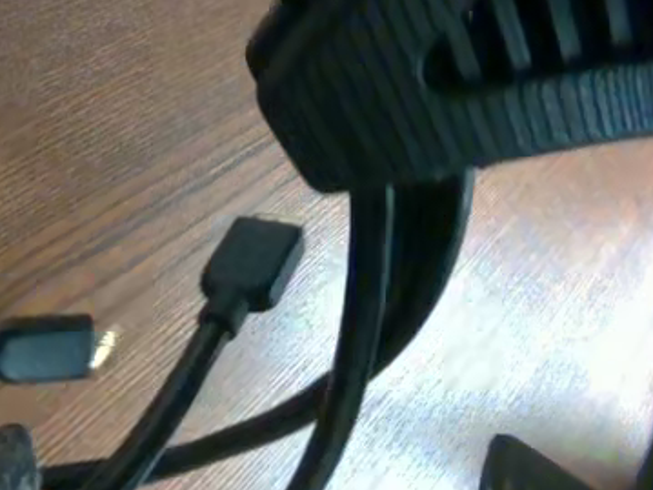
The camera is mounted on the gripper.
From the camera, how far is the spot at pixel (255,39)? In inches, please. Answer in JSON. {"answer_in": 2.7}
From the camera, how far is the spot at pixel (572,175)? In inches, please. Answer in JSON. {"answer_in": 16.3}
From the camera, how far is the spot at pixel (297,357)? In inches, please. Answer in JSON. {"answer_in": 10.0}
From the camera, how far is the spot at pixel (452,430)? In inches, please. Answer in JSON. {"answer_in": 12.0}
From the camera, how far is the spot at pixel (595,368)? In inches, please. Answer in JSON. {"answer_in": 15.6}
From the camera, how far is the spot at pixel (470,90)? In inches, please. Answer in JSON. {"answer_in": 2.6}
